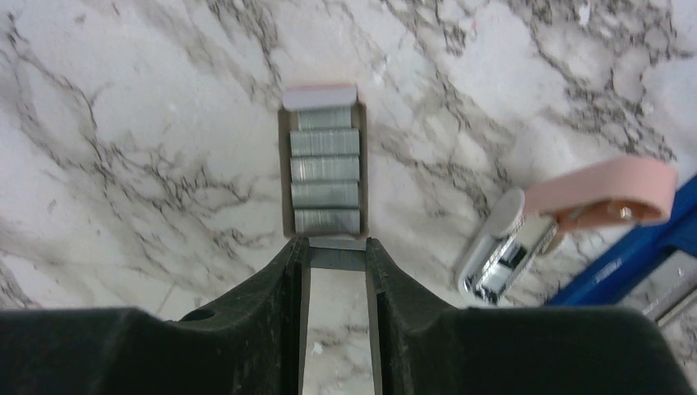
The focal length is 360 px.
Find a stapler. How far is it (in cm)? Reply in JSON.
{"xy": [618, 192], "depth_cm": 11.5}
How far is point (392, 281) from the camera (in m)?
0.09
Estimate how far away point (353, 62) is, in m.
0.17
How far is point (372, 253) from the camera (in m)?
0.12
